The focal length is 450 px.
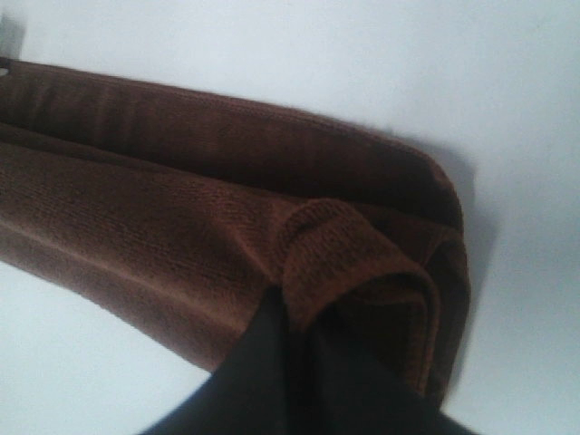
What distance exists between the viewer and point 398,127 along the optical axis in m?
0.162

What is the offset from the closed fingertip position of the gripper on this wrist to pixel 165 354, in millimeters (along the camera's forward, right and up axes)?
(104, -61, -44)

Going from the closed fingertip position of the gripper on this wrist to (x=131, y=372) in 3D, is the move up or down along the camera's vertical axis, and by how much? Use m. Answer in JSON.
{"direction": "down", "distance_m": 0.057}

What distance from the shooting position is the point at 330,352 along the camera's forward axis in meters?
0.084

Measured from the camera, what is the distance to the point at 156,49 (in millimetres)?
208

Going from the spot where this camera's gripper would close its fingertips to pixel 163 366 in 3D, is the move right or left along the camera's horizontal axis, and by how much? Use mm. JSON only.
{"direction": "left", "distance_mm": 63}

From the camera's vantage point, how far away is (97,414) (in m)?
0.251

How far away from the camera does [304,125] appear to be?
0.173 m

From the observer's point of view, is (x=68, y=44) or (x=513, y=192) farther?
(x=68, y=44)

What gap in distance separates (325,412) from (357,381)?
1.1 centimetres

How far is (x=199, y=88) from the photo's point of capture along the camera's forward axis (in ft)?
0.656

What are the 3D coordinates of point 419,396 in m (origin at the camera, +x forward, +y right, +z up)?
(0.071, 0.020, -0.030)

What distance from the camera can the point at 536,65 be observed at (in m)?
0.142

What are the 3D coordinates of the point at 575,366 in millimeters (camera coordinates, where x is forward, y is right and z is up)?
(144, 90, -52)

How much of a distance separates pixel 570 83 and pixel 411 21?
5.4cm

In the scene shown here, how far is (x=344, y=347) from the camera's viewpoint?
86mm

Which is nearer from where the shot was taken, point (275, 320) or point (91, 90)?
point (275, 320)

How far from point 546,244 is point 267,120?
0.107 metres

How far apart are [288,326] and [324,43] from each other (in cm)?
11.5

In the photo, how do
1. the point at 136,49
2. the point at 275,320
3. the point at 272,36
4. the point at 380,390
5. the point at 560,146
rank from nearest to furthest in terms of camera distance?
the point at 380,390 < the point at 275,320 < the point at 560,146 < the point at 272,36 < the point at 136,49

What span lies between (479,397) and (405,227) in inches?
2.59

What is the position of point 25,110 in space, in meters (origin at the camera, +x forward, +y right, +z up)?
(0.231, -0.133, 0.046)

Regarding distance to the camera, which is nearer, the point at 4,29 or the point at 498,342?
the point at 498,342

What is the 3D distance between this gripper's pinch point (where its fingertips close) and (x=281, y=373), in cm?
4.2

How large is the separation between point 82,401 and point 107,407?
2.0cm

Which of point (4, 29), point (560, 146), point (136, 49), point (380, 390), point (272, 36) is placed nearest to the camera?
point (380, 390)

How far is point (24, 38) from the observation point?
248 mm
